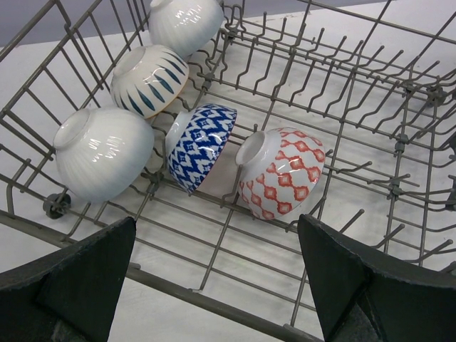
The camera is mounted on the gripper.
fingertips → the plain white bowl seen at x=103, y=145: 181 mm
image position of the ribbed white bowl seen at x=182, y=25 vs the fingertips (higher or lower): higher
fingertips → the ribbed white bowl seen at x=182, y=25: 315 mm
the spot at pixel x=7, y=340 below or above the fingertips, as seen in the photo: below
